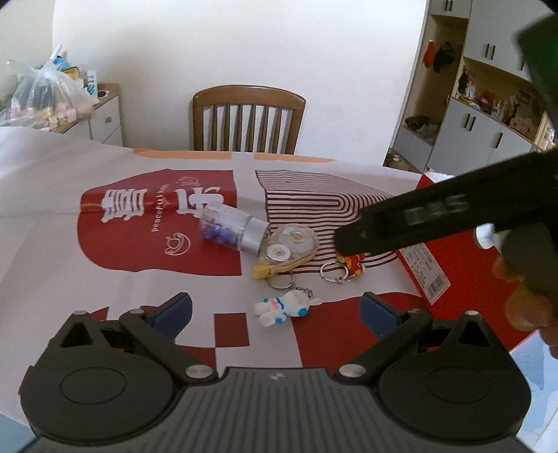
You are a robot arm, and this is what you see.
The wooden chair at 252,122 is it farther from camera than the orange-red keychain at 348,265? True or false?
True.
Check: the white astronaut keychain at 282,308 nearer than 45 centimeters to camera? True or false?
True.
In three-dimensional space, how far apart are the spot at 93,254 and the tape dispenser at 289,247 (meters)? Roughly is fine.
About 0.22 meters.
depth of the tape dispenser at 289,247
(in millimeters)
About 273 millimeters.
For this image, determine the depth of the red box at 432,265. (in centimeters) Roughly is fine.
About 25 centimeters.
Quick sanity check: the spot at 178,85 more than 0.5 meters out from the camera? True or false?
True.
